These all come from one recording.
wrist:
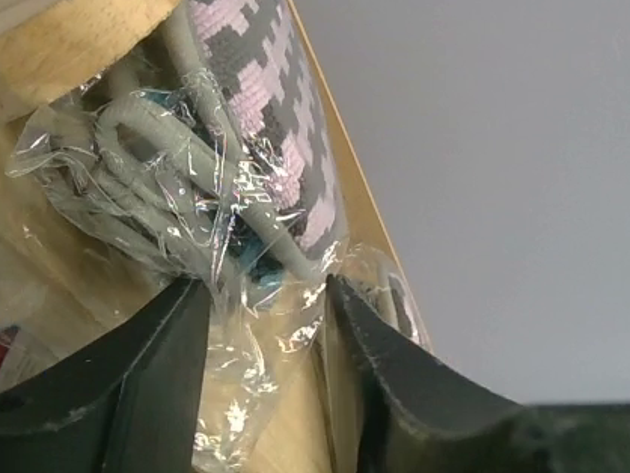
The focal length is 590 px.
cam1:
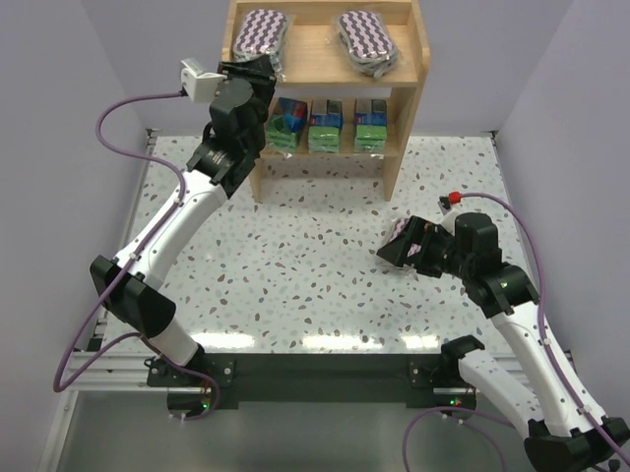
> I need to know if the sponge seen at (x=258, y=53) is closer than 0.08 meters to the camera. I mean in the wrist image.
no
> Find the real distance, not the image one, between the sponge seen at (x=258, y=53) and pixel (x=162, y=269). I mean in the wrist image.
around 0.059 meters
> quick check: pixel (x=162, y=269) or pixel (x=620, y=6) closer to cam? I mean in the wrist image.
pixel (x=162, y=269)
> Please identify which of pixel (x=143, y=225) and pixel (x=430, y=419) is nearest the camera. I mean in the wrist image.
pixel (x=430, y=419)
